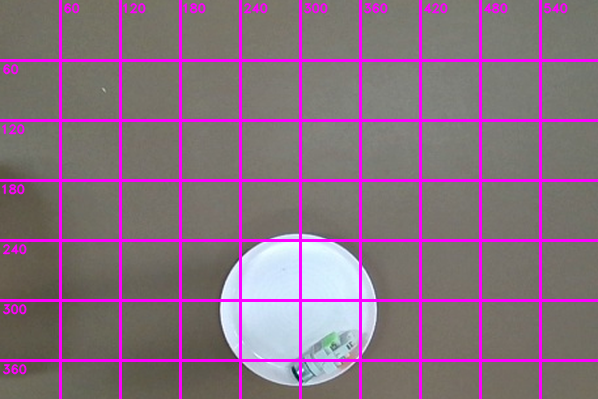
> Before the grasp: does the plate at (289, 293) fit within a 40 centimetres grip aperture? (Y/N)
Y
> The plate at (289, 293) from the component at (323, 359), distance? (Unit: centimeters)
8.8 centimetres
